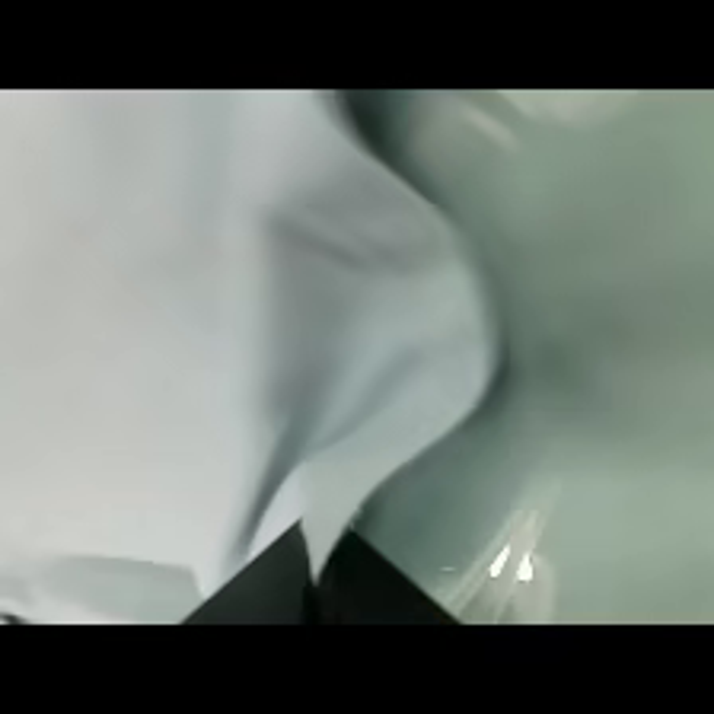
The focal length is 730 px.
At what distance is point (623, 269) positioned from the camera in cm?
15.0

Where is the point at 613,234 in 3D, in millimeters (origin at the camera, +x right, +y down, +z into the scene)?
(62, -33, 149)

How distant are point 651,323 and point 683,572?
6.2 centimetres

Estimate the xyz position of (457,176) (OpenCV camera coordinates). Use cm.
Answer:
(3.3, -4.9, 16.3)

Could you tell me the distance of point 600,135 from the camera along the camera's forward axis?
14.2cm

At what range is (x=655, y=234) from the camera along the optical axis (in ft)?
0.472

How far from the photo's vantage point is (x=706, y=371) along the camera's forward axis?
0.149 meters

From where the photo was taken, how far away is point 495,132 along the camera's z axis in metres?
0.154

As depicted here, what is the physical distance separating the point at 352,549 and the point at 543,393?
59mm

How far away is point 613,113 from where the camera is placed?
139 millimetres

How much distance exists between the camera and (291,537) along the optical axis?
177 mm

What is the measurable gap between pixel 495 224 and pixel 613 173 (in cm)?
2.7

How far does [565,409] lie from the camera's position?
17.3 cm

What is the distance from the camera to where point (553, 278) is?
6.32 inches

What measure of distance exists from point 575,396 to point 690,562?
4.6cm

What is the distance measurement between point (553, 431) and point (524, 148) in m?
0.067

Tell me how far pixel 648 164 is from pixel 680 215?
0.038 ft

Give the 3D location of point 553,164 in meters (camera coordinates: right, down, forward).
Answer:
(0.050, -0.048, 0.150)
